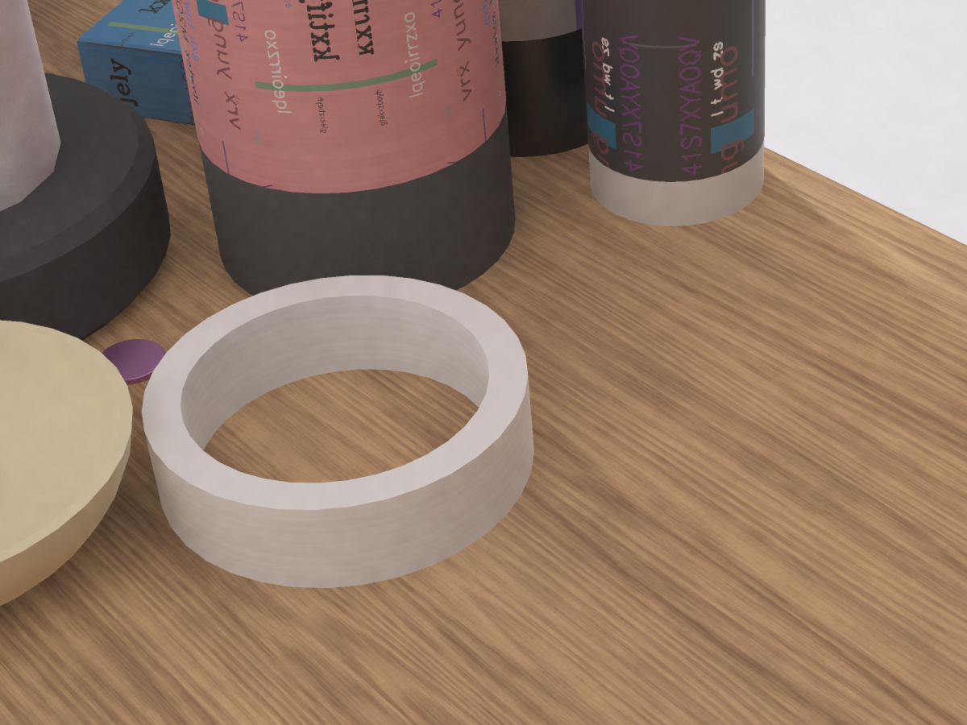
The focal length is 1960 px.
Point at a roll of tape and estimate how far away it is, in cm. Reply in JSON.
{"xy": [355, 512], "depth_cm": 44.3}
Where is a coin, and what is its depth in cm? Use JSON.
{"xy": [134, 358], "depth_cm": 53.3}
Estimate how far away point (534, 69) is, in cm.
59.0
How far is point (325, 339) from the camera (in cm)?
51.8
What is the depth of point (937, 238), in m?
0.55
